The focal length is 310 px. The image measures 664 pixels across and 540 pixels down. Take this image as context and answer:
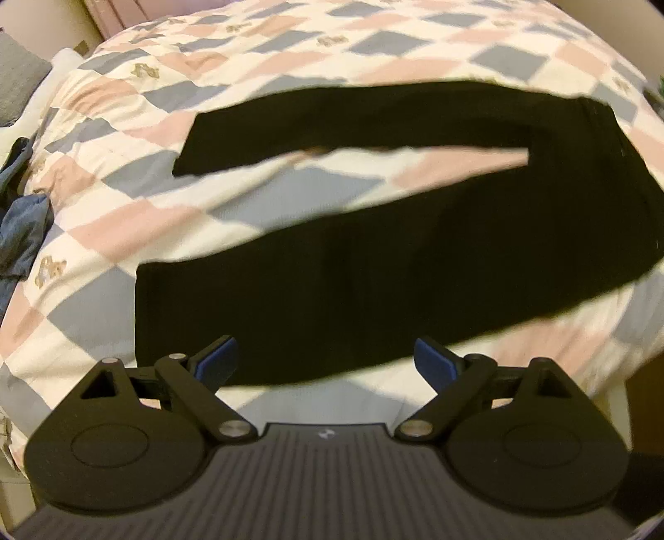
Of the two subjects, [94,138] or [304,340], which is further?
[94,138]

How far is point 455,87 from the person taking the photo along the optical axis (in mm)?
430

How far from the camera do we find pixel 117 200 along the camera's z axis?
1.311 feet

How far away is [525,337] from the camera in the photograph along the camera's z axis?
26.7 centimetres

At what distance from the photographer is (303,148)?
0.421 m

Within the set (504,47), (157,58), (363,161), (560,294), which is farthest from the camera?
(157,58)

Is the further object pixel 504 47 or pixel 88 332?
pixel 504 47

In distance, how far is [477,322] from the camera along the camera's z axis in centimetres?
27.9

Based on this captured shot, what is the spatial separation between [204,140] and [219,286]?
0.292m

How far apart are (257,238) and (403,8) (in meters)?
0.807

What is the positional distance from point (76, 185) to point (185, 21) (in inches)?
32.95

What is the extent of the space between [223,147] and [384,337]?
0.378 m

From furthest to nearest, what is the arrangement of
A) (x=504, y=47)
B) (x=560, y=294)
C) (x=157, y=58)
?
(x=157, y=58), (x=504, y=47), (x=560, y=294)

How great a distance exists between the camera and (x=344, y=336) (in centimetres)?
29.9

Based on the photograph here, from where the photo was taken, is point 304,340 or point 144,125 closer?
point 304,340

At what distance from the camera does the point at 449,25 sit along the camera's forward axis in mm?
558

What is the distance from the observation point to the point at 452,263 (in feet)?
0.991

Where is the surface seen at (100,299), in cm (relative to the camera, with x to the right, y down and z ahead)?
(-28.1, 4.0, 30.9)

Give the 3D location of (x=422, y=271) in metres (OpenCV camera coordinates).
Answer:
(0.098, 0.004, 0.306)

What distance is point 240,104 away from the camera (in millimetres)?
498

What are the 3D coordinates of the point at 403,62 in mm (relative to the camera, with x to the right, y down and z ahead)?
(152, -402, 497)

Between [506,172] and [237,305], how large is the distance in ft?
1.195

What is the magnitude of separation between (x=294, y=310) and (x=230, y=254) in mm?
101
